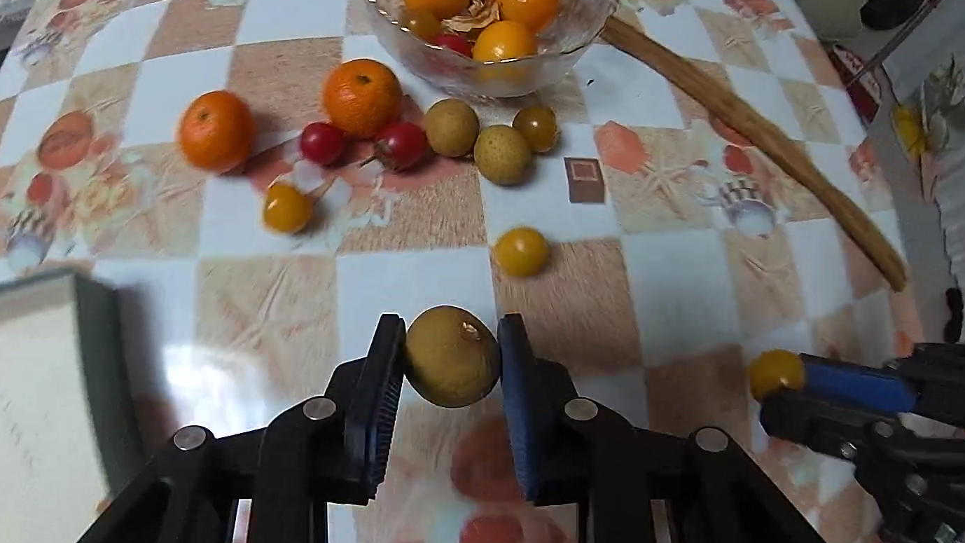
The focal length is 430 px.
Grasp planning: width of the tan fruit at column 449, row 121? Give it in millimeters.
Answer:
~25 mm.
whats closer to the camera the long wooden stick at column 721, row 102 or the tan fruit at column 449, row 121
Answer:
The tan fruit.
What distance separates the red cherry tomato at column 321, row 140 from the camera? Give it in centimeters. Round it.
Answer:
~18 cm.
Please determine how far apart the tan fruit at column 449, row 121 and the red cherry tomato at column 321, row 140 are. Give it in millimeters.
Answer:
~58 mm.
